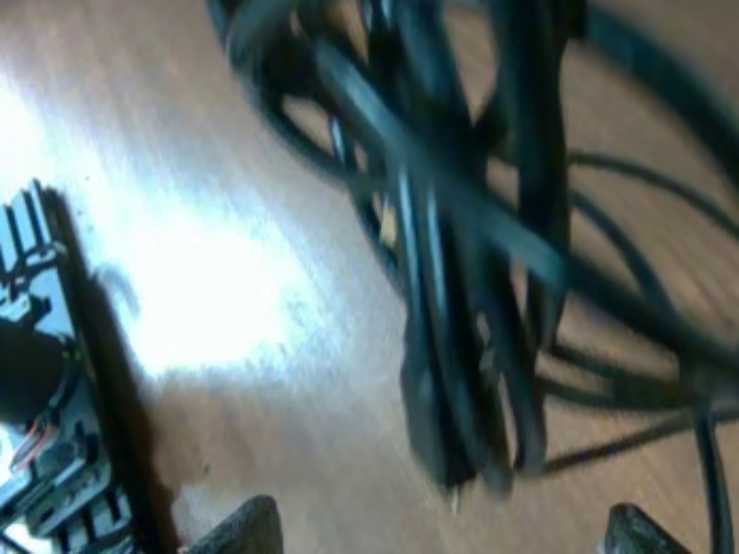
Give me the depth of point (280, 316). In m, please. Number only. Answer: 0.450
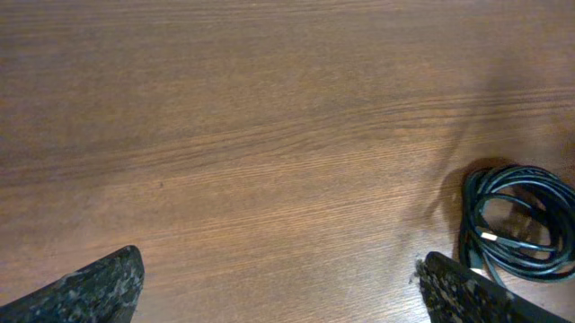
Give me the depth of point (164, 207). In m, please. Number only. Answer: 0.271
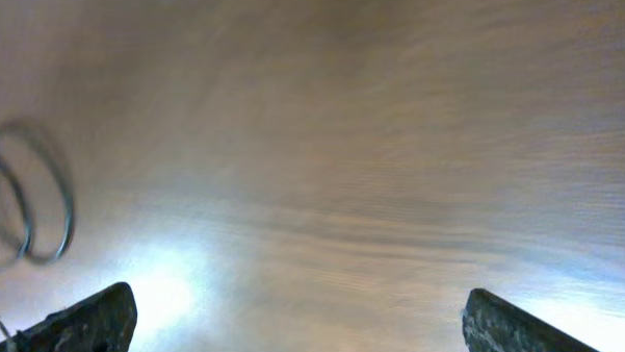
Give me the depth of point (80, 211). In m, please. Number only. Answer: 0.363
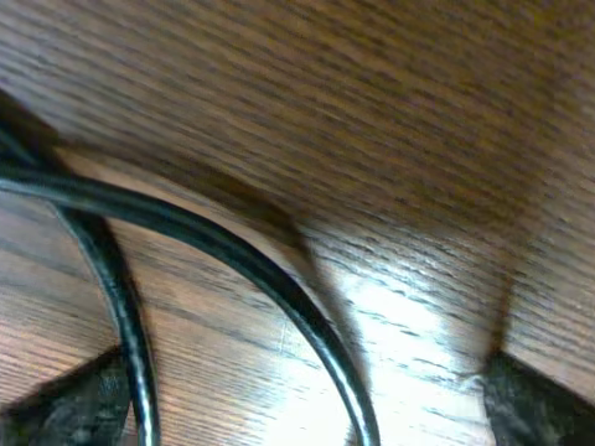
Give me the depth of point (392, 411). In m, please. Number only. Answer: 0.102
